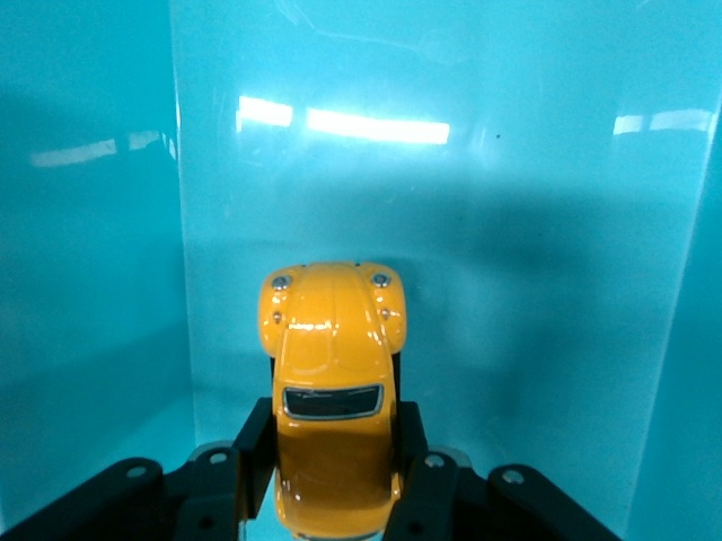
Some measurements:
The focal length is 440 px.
Give the range difference of the surface at (478,102) relative to the surface at (73,454).

Around 2.8cm.

Looking at this photo, is the surface at (59,467) farther from the camera than the surface at (166,134)? (yes/no)

No.

Depth of the surface at (416,281) from the viewer?

Around 19.8cm.

Are the camera and the surface at (216,132) separated by more than 30cm? (yes/no)

No.

